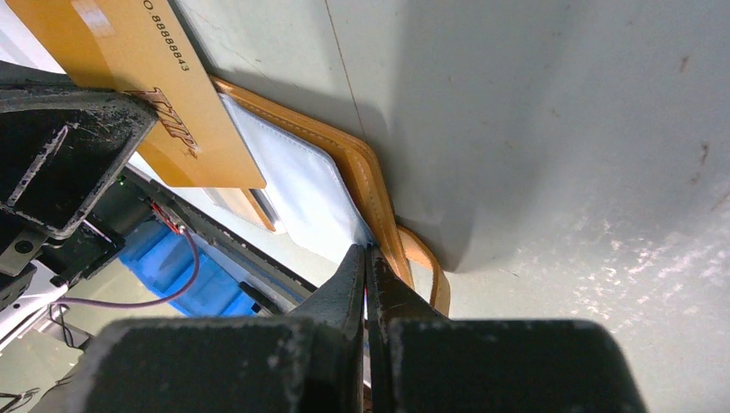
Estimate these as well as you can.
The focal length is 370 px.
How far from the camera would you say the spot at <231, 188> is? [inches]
It's roughly 7.5 inches from the lens.
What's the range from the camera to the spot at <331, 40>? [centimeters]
Around 8.0 centimeters.
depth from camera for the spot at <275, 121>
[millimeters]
117 millimeters.
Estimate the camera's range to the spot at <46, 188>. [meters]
The camera is 0.158 meters from the spot at <46, 188>.
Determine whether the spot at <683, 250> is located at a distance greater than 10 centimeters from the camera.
No.
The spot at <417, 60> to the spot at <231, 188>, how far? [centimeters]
Roughly 14.6 centimeters in a straight line.
